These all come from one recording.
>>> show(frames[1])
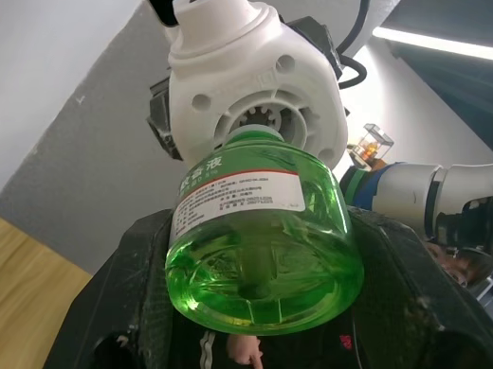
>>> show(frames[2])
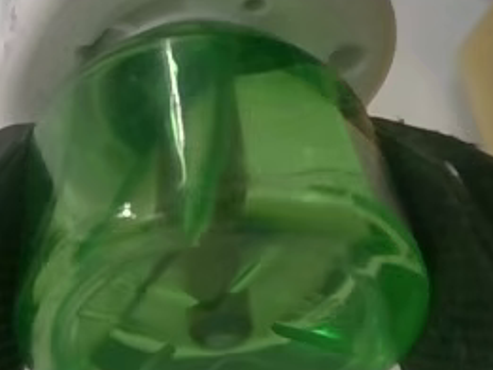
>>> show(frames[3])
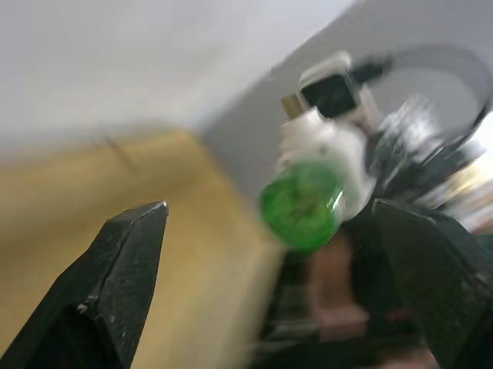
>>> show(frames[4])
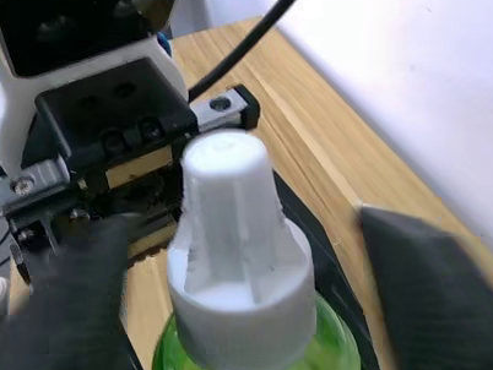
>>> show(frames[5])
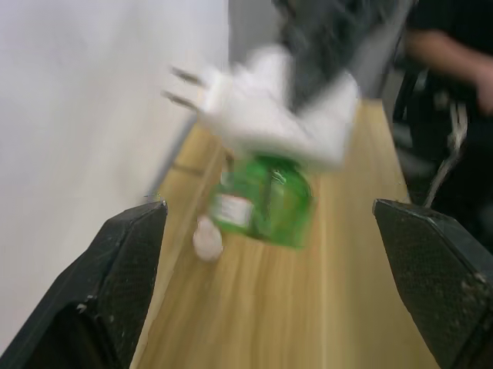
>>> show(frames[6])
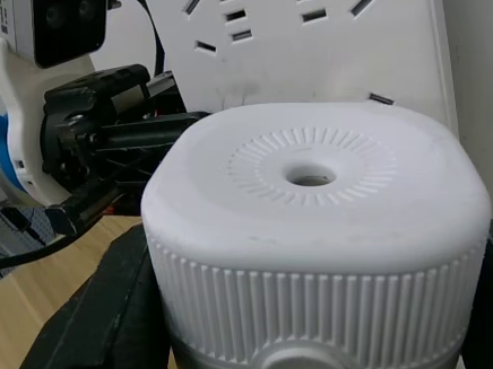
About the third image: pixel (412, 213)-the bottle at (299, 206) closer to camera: Pixel (412, 213)
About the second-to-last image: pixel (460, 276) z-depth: 6 centimeters
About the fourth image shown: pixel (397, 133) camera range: 40 centimeters
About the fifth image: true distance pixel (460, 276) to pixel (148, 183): 33 centimeters
